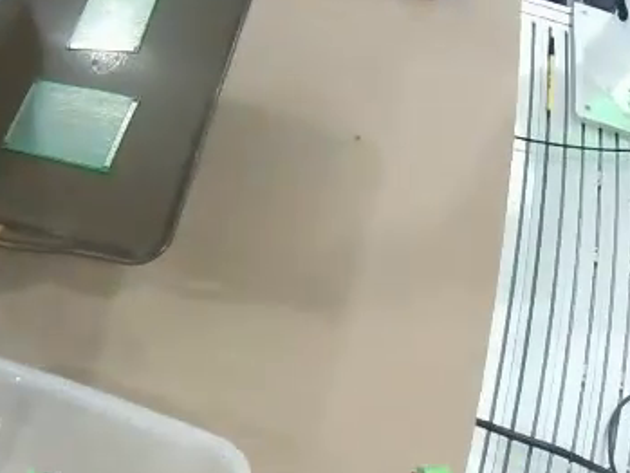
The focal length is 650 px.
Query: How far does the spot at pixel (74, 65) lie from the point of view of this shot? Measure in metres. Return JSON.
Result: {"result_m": 0.596}
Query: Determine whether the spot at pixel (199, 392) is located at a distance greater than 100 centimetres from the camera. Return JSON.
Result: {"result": false}
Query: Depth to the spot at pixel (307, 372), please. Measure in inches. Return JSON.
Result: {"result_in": 25.7}
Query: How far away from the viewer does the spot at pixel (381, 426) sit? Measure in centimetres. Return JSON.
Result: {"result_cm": 63.5}
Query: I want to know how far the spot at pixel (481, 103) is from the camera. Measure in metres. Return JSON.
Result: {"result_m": 0.790}
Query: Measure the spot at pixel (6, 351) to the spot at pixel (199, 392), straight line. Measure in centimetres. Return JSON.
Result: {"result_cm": 22.2}
